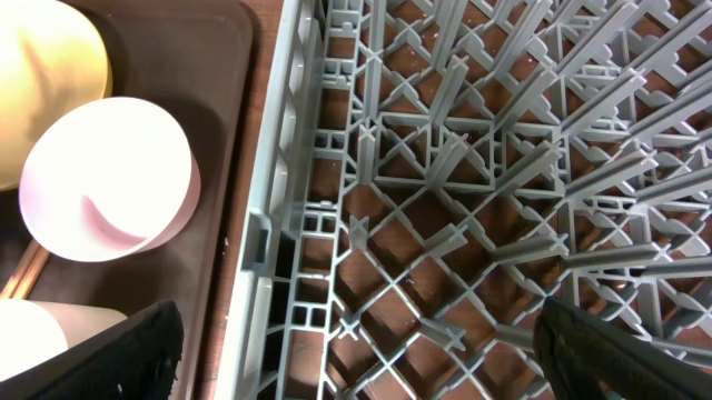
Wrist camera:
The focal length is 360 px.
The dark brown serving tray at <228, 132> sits 0.305 m from the camera.
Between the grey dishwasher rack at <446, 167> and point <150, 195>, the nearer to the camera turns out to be the grey dishwasher rack at <446, 167>.
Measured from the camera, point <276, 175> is 0.221 m away.
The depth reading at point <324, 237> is 0.270 m.
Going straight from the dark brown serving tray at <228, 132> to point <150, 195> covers 0.080 m.
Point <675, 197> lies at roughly 0.243 m from the camera.
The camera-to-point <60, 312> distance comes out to 0.202 m.
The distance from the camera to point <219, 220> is 0.283 m.
